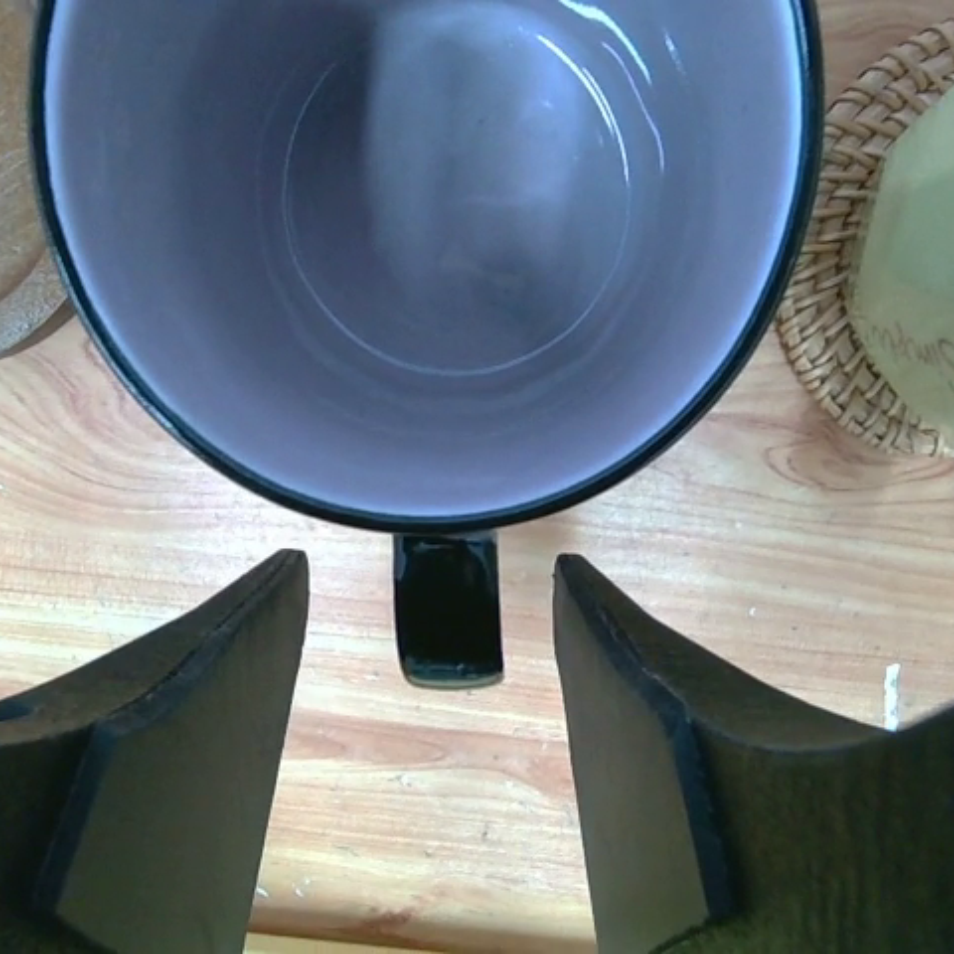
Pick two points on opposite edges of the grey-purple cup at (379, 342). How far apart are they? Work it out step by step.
True size ≈ 7.9 cm
Opposite edges: (96, 342), (758, 342)
Size in pixels = 758 - 96 = 662 px
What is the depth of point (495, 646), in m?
0.116
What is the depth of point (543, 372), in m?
0.158
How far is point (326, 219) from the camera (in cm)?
16.3
